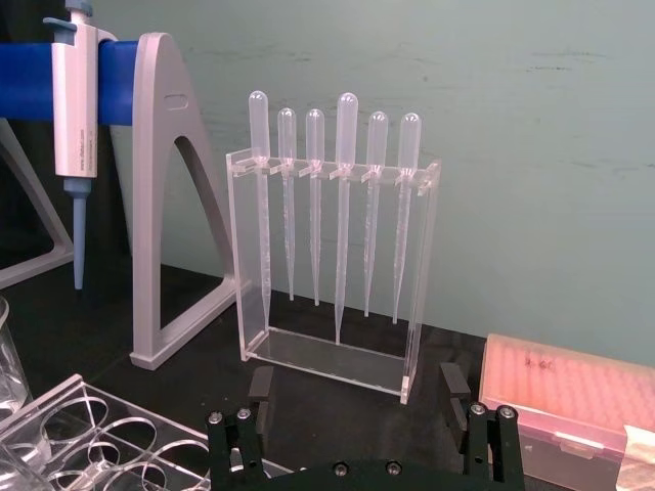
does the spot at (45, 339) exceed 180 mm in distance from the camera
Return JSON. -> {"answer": true}
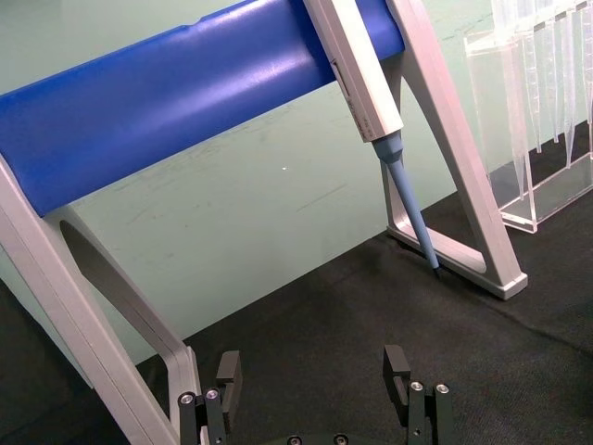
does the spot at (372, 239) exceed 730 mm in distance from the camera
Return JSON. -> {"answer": false}
